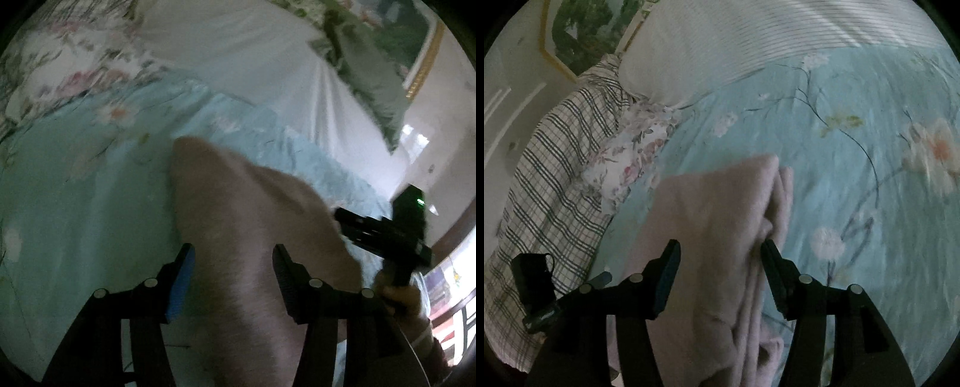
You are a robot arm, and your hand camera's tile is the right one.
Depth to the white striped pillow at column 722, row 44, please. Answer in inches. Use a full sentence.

From the viewpoint of this photo, the white striped pillow at column 722, row 44 is 12.8 in away.

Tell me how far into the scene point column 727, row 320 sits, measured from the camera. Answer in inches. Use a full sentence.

Point column 727, row 320 appears at a camera distance of 4.1 in.

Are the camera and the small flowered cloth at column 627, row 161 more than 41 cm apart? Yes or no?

yes

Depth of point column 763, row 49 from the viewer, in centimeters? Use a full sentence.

From the viewpoint of this photo, point column 763, row 49 is 30.4 cm away.

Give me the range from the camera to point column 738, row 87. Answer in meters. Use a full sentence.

The z-distance from the camera to point column 738, row 87 is 0.386 m.

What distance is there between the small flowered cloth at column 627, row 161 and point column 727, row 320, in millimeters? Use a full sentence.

The distance from the small flowered cloth at column 627, row 161 to point column 727, row 320 is 565 mm.

